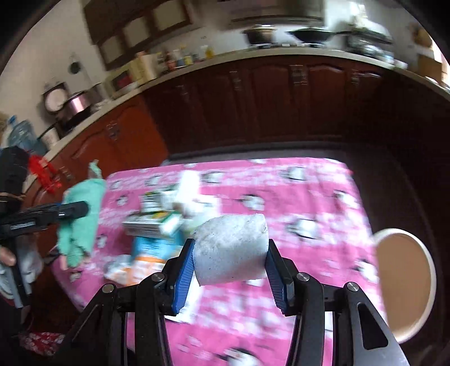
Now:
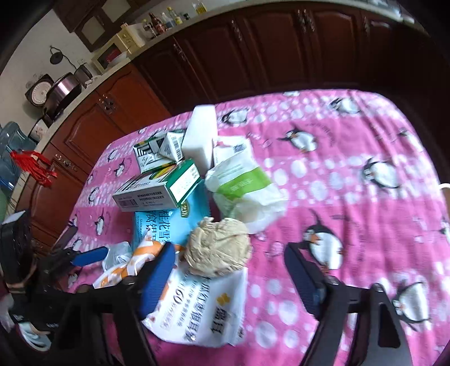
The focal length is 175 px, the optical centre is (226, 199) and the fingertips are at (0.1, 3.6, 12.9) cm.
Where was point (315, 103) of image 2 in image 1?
[274, 171]
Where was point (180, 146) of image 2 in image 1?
[172, 200]
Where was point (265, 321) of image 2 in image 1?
[208, 312]
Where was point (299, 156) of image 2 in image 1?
[249, 214]
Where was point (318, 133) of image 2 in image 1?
[266, 198]
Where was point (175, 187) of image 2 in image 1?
[167, 227]
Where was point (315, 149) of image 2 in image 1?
[262, 210]
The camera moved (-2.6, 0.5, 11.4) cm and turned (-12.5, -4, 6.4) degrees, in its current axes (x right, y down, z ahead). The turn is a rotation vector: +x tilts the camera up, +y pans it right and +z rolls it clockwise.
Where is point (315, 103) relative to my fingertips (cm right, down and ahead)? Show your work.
Match in image 1: (274, 171)
Lens distortion: too large to triangulate
Estimated depth: about 22.2 cm
Right of the camera: about 14.2 cm
Down from the camera: about -15.4 cm
Offset = (right, down, depth) - fingertips = (14.2, -15.4, 22.2) - (0.1, 3.6, 12.9) = (14.1, -19.0, 9.3) cm
Between the fingers? no
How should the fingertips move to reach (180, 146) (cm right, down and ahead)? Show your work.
Match in image 1: (172, 200)
Lens distortion: too large to triangulate
Estimated depth: about 18.8 cm
Right of the camera: about -5.2 cm
Down from the camera: about -6.1 cm
Offset = (right, down, depth) - fingertips = (-5.2, -6.1, 18.8) - (0.1, 3.6, 12.9) = (-5.3, -9.7, 5.9) cm
Between the fingers? no
